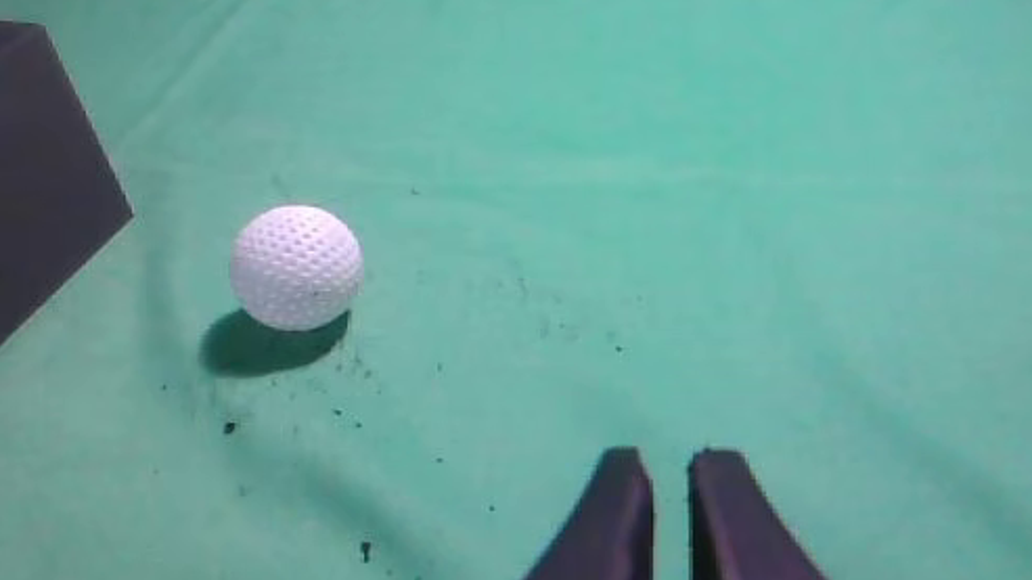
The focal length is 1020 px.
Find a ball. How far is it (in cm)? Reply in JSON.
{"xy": [296, 266], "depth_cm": 31.2}
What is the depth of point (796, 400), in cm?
30.1
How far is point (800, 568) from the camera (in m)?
0.089
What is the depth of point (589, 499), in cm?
10.0
